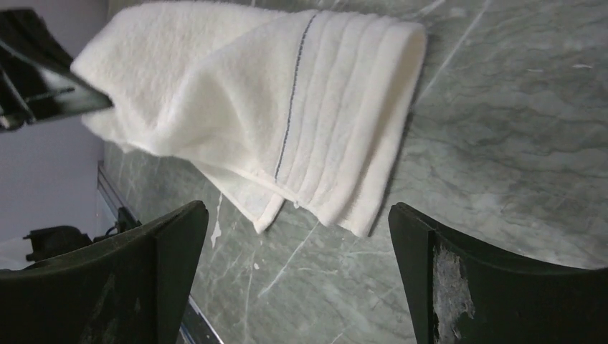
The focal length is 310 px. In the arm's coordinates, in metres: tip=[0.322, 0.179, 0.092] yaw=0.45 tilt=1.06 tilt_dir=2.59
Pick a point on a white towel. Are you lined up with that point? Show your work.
White towel: pixel (262, 93)
Spot straight below the gripper: (389, 194)
Offset right in the image ≈ -0.097 m
Offset up in the image ≈ 0.077 m
Image right, in the arm's axes = (cos(yaw), sin(yaw)) = (cos(0.45), sin(0.45)) = (0.900, 0.435)
Image up, in the arm's axes = (-sin(yaw), cos(yaw)) = (-0.435, 0.900)
Move = offset right · image right + offset up · image up = -0.097 · (0.900, 0.435) + 0.077 · (-0.435, 0.900) = (-0.121, 0.027) m
New position = tip + move = (0.322, 0.179) + (-0.121, 0.027) = (0.201, 0.206) m
Length of the move = √((-0.121)² + 0.027²) = 0.124 m
Lined up (within 0.02 m)? 0.124 ≥ 0.02, so no
